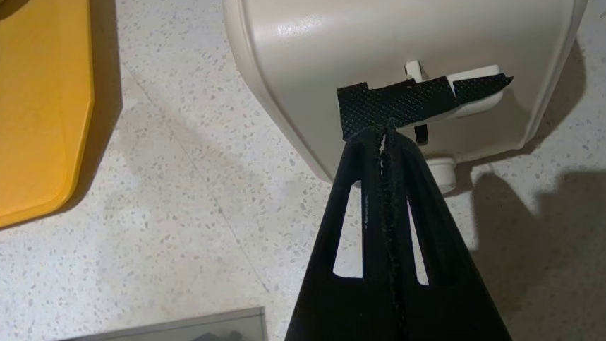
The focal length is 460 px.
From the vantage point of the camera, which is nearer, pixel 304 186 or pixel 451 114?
pixel 451 114

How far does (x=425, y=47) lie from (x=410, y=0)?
0.016 metres

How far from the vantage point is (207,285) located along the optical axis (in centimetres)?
31.5

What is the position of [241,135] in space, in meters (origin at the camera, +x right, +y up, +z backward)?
(-0.044, 0.025, -0.336)

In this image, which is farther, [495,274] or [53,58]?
[53,58]

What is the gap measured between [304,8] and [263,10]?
14mm

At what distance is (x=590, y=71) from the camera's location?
0.280 metres

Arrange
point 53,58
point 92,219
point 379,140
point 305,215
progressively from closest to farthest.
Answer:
point 379,140
point 305,215
point 92,219
point 53,58

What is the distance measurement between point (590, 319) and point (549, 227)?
0.183ft

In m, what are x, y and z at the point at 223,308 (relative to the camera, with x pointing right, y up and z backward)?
(-0.053, -0.092, -0.308)

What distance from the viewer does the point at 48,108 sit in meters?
0.388

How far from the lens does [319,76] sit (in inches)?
6.22

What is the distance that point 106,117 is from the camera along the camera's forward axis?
0.372 meters

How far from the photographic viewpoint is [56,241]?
0.355 metres

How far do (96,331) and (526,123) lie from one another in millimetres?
309

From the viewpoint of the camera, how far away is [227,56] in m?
0.357

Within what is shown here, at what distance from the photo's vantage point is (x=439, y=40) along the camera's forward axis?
14.7 centimetres

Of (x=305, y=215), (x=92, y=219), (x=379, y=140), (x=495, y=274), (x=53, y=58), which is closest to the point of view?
(x=379, y=140)

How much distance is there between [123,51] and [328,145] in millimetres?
254

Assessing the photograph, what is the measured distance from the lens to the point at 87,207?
355 mm

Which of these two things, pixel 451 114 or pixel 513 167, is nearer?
pixel 451 114

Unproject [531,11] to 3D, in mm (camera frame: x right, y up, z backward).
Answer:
(72, 50, -137)

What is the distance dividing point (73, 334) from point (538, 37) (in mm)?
344
